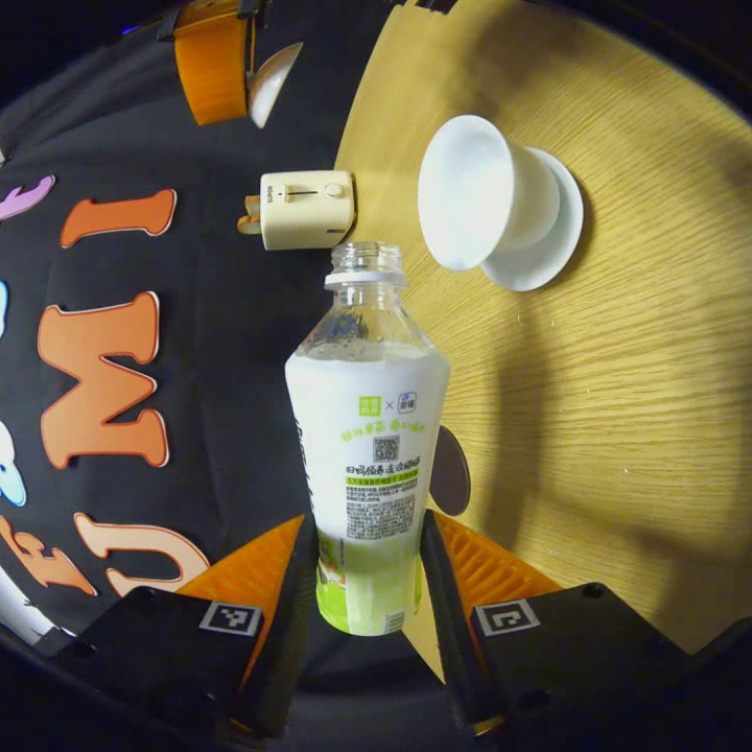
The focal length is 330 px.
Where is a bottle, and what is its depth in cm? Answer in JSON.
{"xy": [368, 369], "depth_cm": 8.6}
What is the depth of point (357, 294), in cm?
10.0
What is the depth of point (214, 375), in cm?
54.7
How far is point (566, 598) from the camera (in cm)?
5.7
